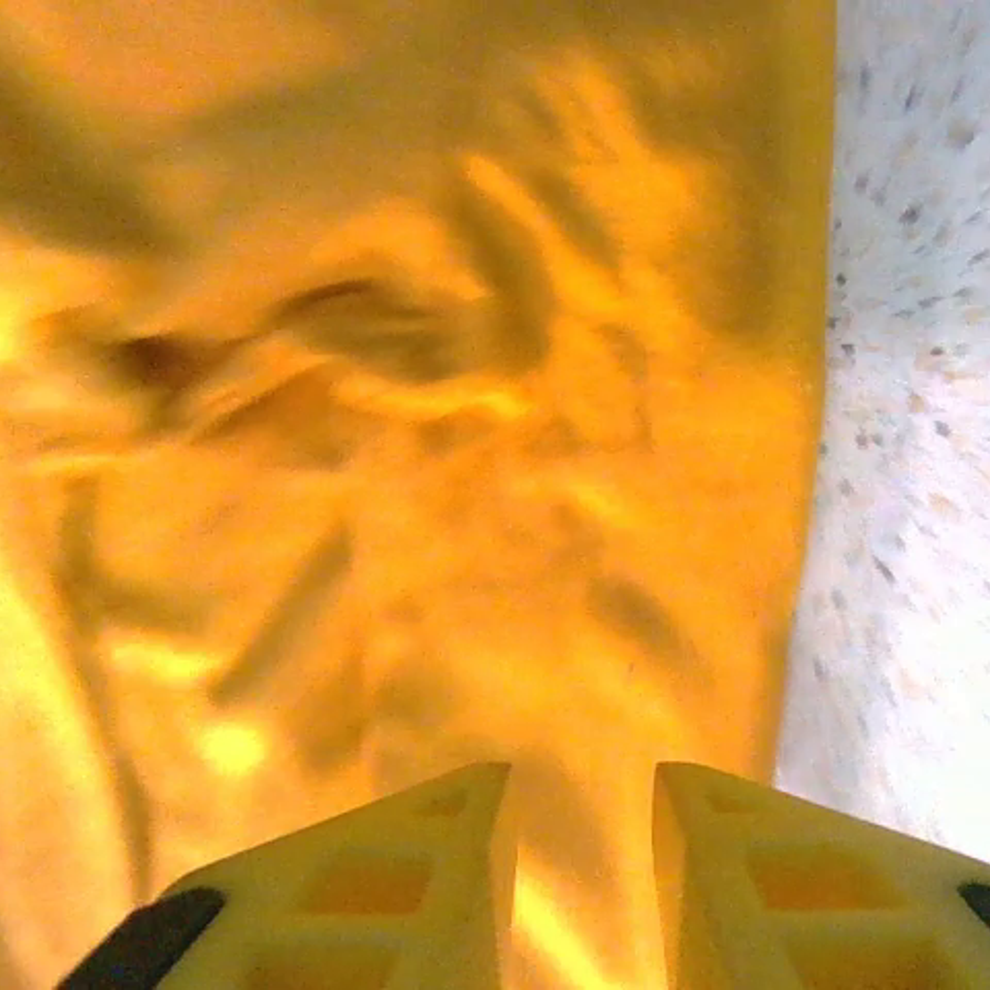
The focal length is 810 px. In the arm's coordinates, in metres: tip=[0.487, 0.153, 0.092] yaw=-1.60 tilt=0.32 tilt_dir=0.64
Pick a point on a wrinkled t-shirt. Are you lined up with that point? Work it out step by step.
Wrinkled t-shirt: at (366, 413)
Where the gripper would land: (646, 629)
Offset right in the picture ≈ -0.050 m
Offset up in the picture ≈ 0.040 m
Picture right, in the arm's axes = (cos(yaw), sin(yaw)) = (cos(-1.60), sin(-1.60)) = (-0.029, -1.000)
Picture up, in the arm's axes = (-sin(yaw), cos(yaw)) = (1.000, -0.029)
Move = offset right × picture right + offset up × picture up = -0.050 × (-0.029, -1.000) + 0.040 × (1.000, -0.029) = (0.041, 0.049) m
New position = tip + move = (0.487, 0.153) + (0.041, 0.049) = (0.528, 0.202) m
Distance to move = √(0.041² + 0.049²) = 0.064 m
Lined up (within 0.02 m)? 0.064 ≥ 0.02, so no
